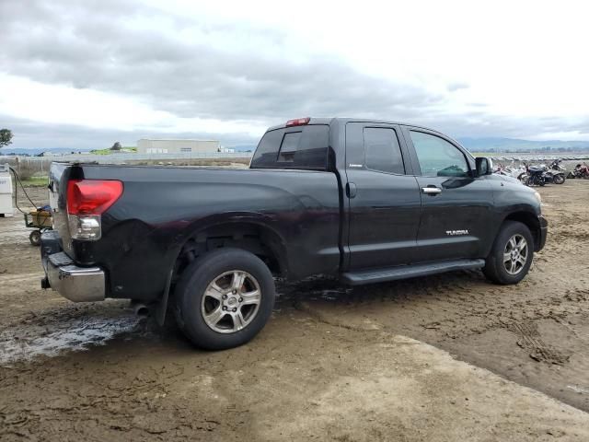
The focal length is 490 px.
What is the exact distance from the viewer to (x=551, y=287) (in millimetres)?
6090

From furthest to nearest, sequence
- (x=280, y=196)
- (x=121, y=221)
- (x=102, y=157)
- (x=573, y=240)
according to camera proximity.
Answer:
(x=102, y=157)
(x=573, y=240)
(x=280, y=196)
(x=121, y=221)

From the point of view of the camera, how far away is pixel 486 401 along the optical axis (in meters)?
3.24

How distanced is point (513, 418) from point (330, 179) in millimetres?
2455

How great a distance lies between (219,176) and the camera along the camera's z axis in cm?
399

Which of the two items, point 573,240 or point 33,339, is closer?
point 33,339

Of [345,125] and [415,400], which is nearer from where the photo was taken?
[415,400]

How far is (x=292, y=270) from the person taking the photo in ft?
14.4

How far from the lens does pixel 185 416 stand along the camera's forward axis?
3.04 m

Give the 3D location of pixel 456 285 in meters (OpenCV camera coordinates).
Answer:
(2.05, 0.82, 6.14)

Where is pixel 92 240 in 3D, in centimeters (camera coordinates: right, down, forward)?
(-145, 14, 350)

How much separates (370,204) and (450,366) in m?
1.67

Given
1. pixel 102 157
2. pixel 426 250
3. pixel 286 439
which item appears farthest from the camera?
pixel 102 157

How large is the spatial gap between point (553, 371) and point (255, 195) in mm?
2698

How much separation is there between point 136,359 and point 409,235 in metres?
2.89

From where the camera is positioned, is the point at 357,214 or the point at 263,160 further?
the point at 263,160

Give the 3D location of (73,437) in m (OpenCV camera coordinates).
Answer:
(-1.28, 1.25, 2.81)

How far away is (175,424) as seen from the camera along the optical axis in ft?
9.69

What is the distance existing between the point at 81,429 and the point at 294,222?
2.24 metres

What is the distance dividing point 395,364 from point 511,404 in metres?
0.88

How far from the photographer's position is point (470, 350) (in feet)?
13.4

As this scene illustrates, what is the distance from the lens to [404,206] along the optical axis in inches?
197

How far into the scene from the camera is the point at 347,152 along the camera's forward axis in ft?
15.7
